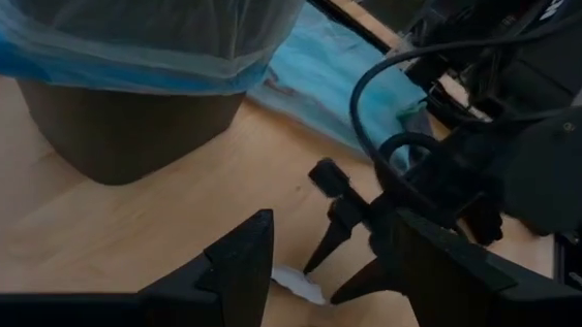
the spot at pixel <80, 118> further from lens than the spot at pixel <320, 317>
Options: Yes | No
No

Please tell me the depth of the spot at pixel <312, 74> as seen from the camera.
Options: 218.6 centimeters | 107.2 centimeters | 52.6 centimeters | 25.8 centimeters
52.6 centimeters

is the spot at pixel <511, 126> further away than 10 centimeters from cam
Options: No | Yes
Yes

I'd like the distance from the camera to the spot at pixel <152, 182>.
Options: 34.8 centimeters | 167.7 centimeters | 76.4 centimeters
34.8 centimeters

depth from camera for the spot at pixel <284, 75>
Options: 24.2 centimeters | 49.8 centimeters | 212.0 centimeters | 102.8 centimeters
49.8 centimeters

